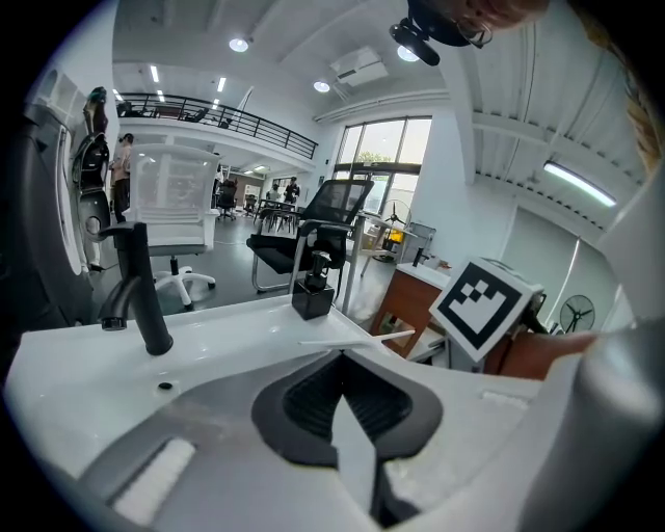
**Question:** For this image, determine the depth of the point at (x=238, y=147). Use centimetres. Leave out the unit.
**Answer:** 351

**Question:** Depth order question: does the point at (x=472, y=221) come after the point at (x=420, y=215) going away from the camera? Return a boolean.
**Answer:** False

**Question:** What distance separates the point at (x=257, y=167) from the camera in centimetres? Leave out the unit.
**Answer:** 460

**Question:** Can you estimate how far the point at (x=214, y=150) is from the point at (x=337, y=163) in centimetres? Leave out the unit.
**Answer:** 407

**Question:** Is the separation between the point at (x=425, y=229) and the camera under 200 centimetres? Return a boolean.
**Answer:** False

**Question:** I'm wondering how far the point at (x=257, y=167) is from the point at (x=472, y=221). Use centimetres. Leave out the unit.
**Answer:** 649

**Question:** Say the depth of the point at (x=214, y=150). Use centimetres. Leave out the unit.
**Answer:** 343

